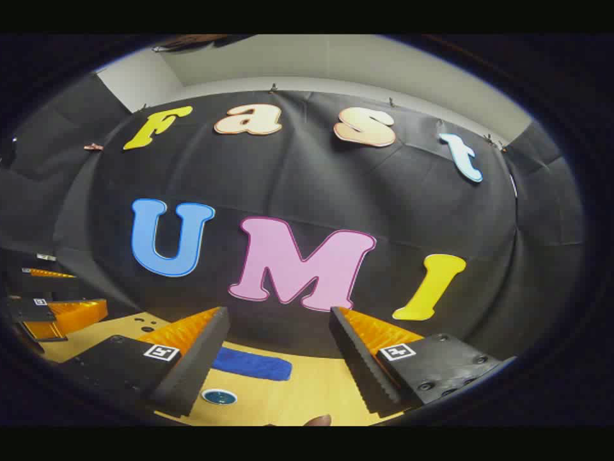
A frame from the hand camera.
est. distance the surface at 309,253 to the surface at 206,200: 40.5 cm.
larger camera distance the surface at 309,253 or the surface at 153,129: The surface at 153,129.
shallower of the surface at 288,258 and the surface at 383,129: The surface at 288,258.
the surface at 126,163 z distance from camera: 63.6 cm.
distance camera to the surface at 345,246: 60.9 cm.
